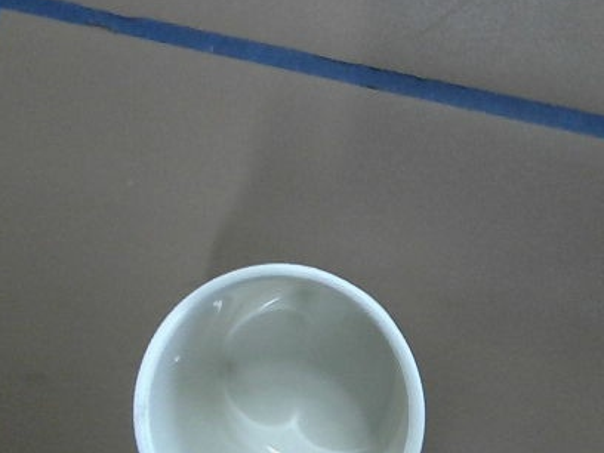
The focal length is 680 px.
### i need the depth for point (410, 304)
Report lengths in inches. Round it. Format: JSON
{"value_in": 12}

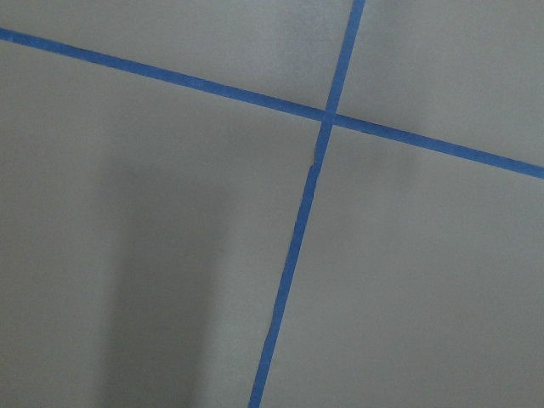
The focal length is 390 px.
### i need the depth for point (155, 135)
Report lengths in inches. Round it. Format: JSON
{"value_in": 14}

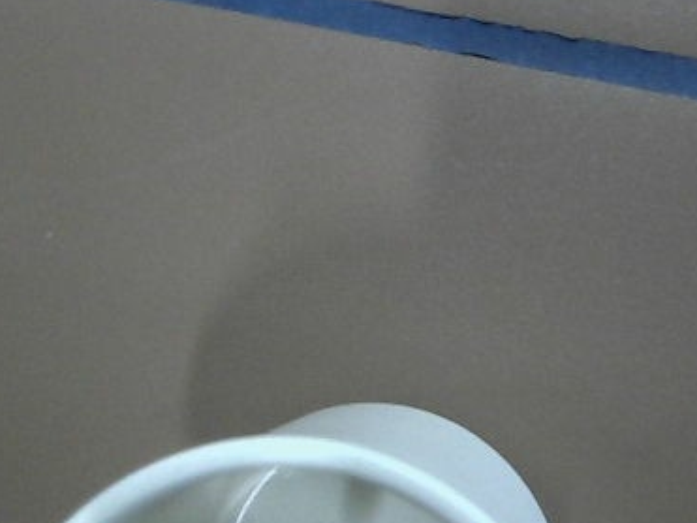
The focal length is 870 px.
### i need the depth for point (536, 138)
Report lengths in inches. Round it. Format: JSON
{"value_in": 8}

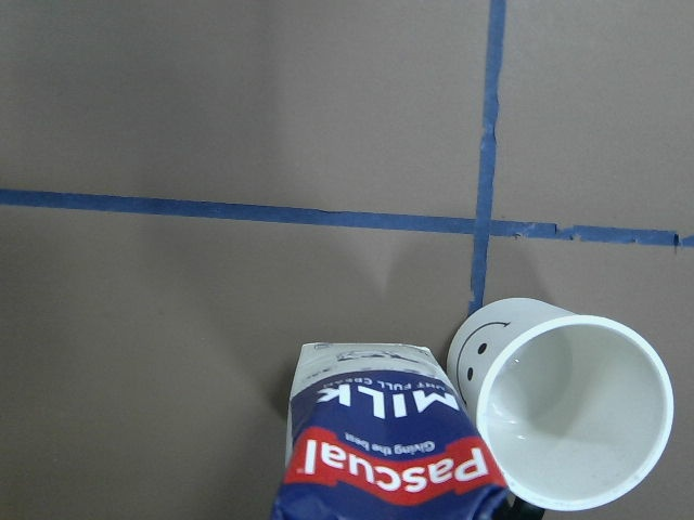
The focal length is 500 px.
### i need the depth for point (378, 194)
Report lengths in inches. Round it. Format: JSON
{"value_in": 12}

